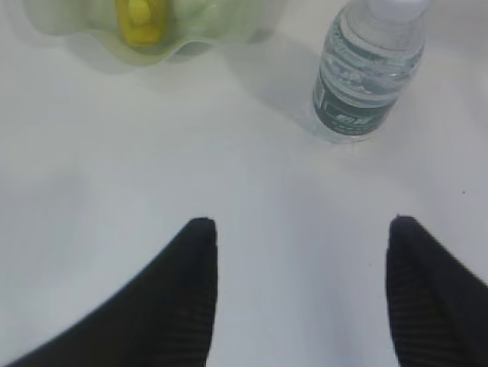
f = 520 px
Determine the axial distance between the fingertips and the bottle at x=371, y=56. About 18.1 centimeters
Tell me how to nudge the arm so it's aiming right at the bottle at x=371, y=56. 4.0 centimeters to the right, then 0.1 centimeters up
